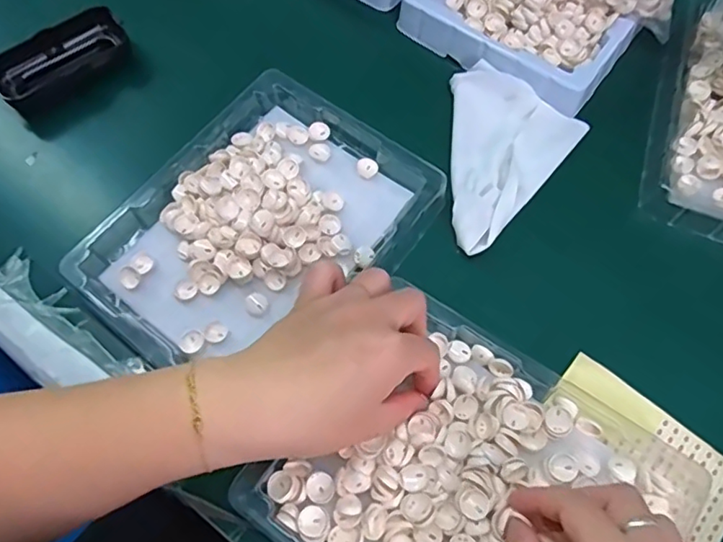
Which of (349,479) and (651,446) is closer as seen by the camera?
(349,479)

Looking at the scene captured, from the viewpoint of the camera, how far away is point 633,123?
46.5 centimetres

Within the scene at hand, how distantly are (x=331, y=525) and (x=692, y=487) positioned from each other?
0.716 feet

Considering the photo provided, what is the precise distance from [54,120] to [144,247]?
0.498 ft

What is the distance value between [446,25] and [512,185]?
150 mm

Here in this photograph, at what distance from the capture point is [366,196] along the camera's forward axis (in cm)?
41.1

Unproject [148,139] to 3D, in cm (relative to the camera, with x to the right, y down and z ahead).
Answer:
(-18.3, -11.3, 48.8)

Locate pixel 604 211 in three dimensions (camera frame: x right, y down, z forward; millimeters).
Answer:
(193, -47, 450)

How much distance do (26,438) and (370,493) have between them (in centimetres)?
17.7

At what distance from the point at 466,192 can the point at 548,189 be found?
8.8 centimetres

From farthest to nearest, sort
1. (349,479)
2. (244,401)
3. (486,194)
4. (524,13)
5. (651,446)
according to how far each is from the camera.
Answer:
1. (524,13)
2. (486,194)
3. (651,446)
4. (349,479)
5. (244,401)

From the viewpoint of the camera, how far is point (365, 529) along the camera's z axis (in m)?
0.313

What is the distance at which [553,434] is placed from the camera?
335mm

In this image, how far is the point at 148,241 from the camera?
39.6 centimetres

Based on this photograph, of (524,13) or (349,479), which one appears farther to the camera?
(524,13)

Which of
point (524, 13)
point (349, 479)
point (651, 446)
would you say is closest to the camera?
point (349, 479)

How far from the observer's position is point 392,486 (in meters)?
0.319

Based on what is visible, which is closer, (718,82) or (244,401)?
(244,401)

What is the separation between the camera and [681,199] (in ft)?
1.353

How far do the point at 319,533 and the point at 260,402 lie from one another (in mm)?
102

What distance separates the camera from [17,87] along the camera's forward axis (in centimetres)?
46.0

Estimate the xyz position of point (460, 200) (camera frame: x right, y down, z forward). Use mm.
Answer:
(71, -50, 407)

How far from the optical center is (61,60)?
0.471 metres
